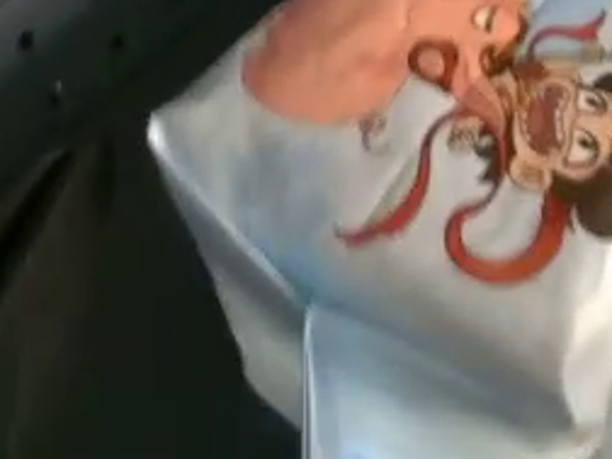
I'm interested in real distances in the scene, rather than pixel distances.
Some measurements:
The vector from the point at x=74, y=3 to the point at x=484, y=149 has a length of 0.151 m.
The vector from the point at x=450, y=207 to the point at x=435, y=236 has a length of 0.005 m.
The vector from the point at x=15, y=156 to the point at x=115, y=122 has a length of 0.031 m.
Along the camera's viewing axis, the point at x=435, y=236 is 0.108 m out.
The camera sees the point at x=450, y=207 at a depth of 0.110 m.
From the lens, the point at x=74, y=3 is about 0.223 m away.
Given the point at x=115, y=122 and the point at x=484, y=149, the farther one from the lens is the point at x=115, y=122.
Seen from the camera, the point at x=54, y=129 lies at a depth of 0.238 m.
